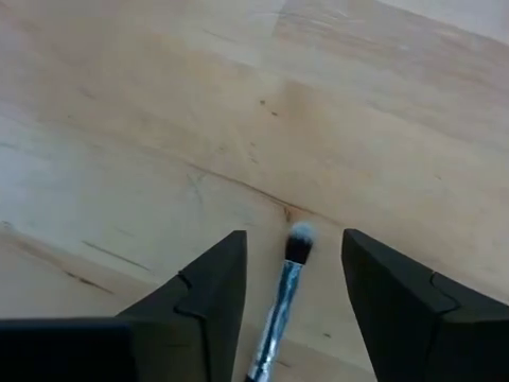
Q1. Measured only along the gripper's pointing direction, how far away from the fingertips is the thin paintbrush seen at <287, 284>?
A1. Roughly 0.6 cm.

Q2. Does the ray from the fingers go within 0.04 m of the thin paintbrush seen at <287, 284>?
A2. yes

